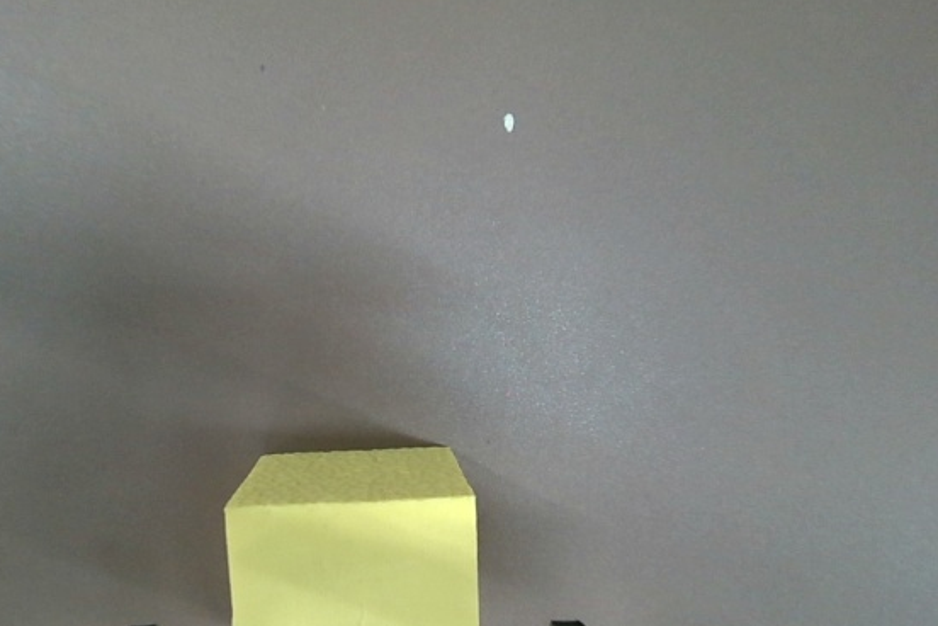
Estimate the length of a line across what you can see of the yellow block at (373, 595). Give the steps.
Physical size: about 5.8 cm
Opposite edges: (232, 604), (477, 590)
Size in pixels = sqrt((477 - 232)^2 + (604 - 590)^2) = 245 px
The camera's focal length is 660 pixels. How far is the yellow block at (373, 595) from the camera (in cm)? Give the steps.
Distance = focal length * physical size / size in pixels = 660 * 5.8 / 245 = 15.6 cm
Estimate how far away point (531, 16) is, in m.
0.20
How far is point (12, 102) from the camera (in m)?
0.19
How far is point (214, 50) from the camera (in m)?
0.19
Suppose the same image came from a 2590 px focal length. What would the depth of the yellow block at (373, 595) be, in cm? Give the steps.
Distance = focal length * physical size / size in pixels = 2590 * 5.8 / 245 = 61.3 cm
